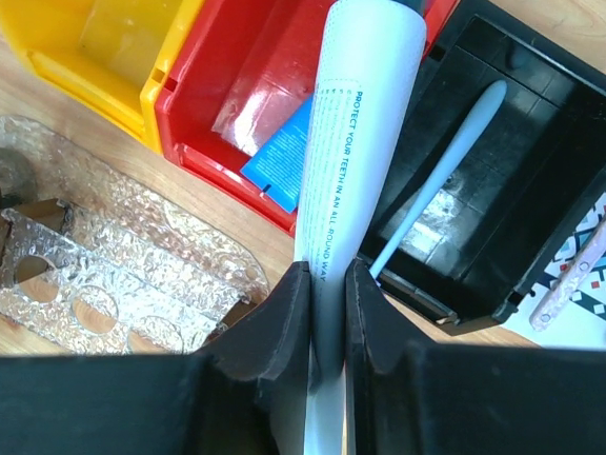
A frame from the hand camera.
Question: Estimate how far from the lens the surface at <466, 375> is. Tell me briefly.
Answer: It's about 3.3 centimetres away.

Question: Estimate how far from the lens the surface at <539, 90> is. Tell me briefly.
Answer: It's about 28.4 centimetres away.

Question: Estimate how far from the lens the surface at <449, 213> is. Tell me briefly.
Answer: It's about 32.4 centimetres away.

